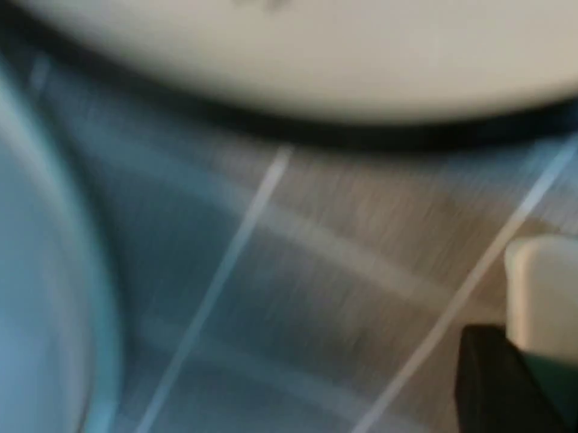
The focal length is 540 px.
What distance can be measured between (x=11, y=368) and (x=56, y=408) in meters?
0.014

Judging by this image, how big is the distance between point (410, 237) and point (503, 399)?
1.45 inches

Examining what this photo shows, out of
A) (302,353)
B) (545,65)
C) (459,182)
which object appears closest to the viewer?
(545,65)

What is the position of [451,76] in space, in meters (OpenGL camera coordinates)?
(0.026, 0.023, -0.086)

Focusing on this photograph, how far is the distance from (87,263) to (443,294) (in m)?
0.076

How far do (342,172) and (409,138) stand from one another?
0.017 meters

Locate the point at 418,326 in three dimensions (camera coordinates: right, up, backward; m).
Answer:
(0.028, -0.024, -0.117)

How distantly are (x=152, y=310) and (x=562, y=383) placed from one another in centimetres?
8.8

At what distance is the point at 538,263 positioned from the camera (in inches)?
3.87

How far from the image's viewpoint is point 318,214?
0.111 meters

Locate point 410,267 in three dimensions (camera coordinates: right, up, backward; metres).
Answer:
(0.025, -0.011, -0.112)

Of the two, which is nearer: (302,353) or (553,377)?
(553,377)

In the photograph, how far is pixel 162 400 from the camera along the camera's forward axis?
137 mm

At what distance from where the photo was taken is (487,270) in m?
0.110

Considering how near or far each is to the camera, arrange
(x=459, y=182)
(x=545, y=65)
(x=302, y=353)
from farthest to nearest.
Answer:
(x=302, y=353)
(x=459, y=182)
(x=545, y=65)

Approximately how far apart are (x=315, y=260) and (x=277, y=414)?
0.142 feet

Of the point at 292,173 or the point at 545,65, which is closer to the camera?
the point at 545,65

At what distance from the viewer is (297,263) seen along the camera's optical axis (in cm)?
11.6

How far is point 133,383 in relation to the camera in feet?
0.446

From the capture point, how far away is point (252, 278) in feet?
0.392

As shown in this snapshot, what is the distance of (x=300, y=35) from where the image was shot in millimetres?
91

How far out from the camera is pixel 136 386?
0.136m
